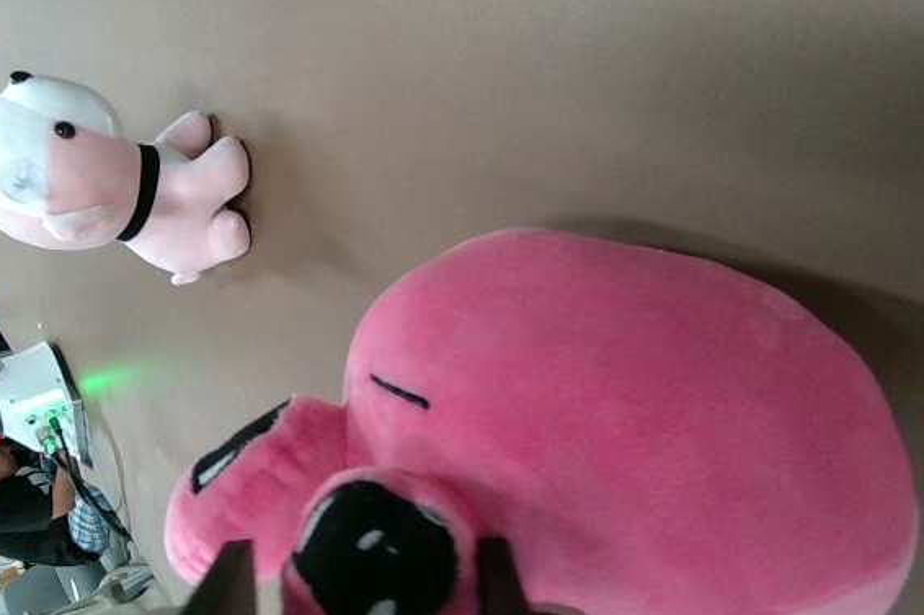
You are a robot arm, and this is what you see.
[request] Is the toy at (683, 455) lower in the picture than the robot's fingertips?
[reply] no
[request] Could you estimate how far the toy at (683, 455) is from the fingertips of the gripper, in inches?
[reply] 3.3 inches
